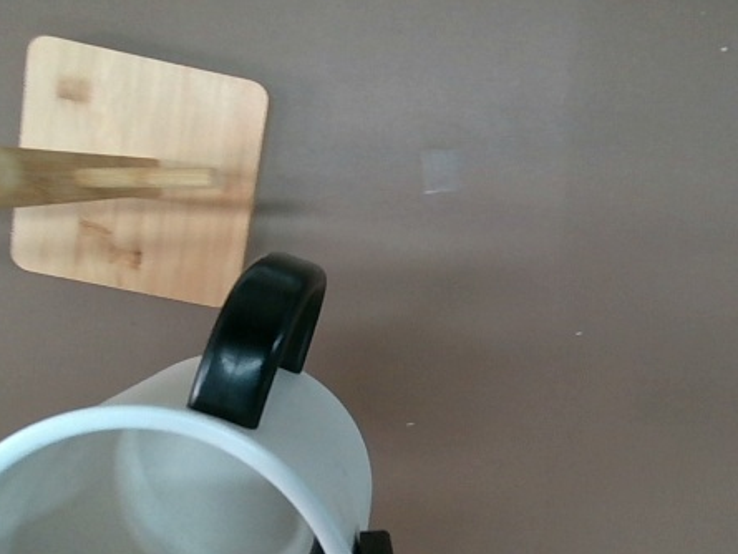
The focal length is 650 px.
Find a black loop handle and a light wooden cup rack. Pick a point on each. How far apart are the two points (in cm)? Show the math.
Black loop handle: at (266, 324), depth: about 13.5 cm
Light wooden cup rack: at (130, 179), depth: about 31.2 cm
Difference across the image: about 12.4 cm
Depth difference = 31.2 - 13.5 = 17.7 cm
Total distance = sqrt(difference across the image^2 + depth difference^2) = sqrt(12.4^2 + 17.7^2) = 21.6 cm
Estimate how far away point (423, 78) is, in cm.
44.5
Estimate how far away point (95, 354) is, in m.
0.48
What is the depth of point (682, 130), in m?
0.46
